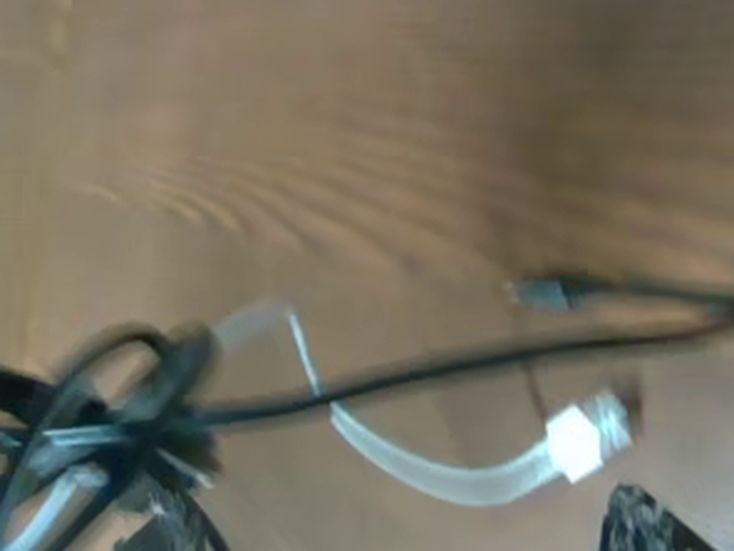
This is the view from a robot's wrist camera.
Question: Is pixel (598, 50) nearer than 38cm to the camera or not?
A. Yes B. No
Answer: A

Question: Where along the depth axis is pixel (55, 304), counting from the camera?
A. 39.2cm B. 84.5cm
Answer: B

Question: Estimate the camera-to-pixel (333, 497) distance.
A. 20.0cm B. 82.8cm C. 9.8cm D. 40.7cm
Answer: D

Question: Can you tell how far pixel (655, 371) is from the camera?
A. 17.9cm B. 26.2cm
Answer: B

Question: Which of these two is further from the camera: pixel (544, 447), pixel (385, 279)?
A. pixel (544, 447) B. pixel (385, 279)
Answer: B

